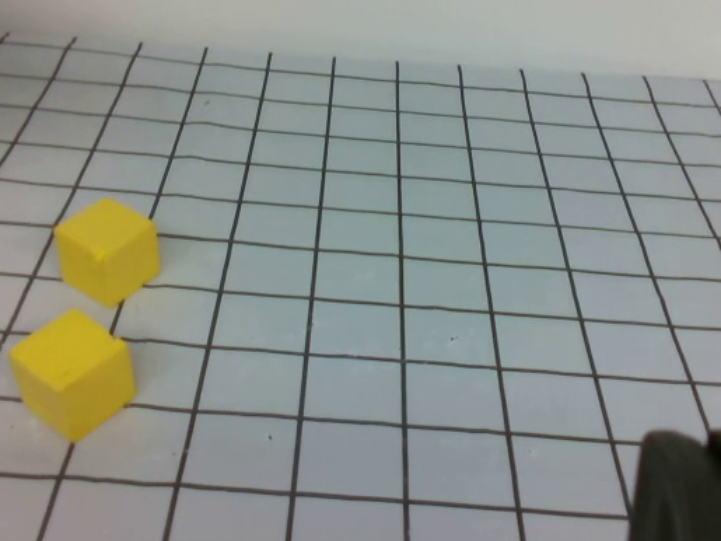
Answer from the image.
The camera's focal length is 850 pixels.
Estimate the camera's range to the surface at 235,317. about 18.1 inches
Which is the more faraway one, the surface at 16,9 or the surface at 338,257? the surface at 16,9
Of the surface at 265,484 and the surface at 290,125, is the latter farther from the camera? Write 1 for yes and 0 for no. 1
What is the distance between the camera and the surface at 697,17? about 27.5 inches
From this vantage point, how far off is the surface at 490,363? about 18.0 inches
